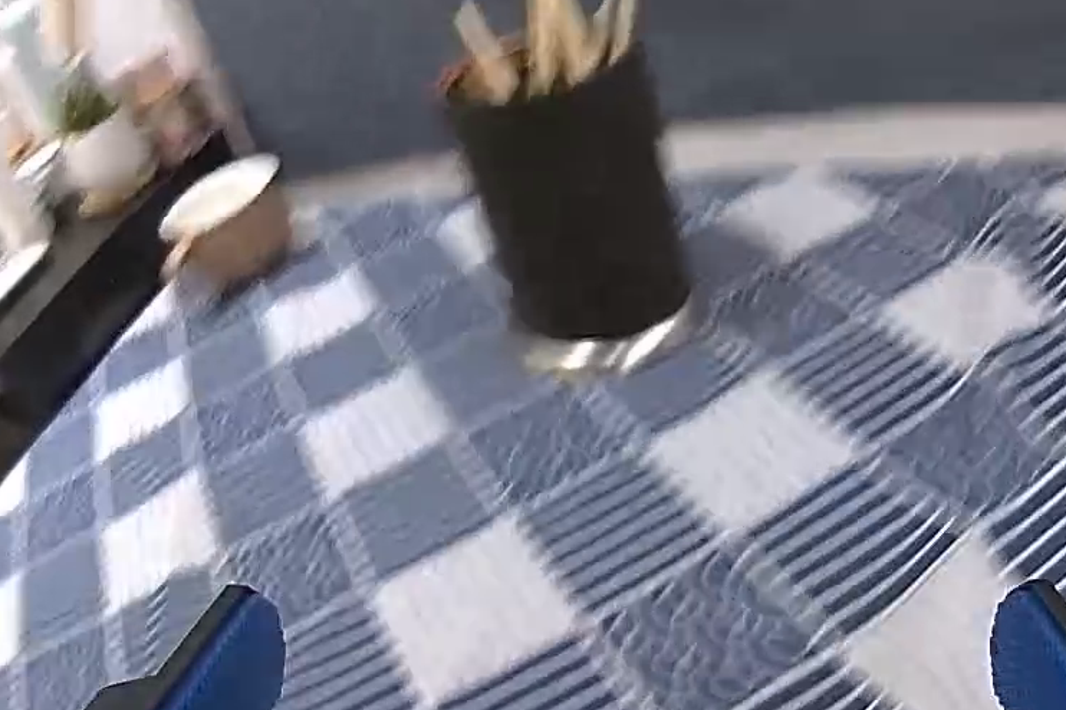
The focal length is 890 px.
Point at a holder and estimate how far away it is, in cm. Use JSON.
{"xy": [579, 217], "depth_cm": 43.7}
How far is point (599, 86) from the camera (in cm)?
40.3
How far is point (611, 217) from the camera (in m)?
0.444
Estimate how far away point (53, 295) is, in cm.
60.7
